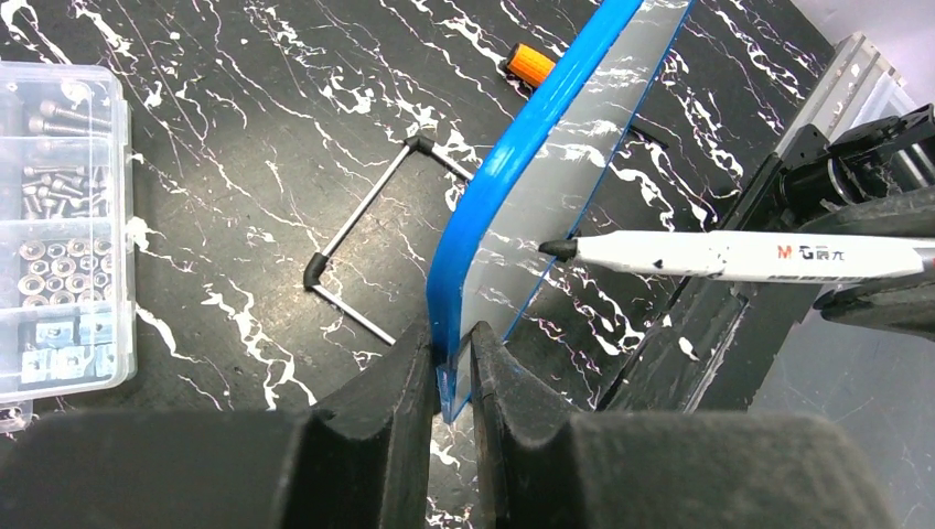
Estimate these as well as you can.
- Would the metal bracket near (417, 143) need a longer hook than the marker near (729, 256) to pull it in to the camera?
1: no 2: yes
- 2
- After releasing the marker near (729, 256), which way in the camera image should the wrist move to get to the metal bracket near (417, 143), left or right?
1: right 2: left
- 2
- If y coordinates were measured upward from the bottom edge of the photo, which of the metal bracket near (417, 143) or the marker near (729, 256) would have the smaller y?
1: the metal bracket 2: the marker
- 2
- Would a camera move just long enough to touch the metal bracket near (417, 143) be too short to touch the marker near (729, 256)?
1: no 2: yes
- 1
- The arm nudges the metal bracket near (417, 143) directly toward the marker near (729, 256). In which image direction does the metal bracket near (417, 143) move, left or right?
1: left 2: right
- 2
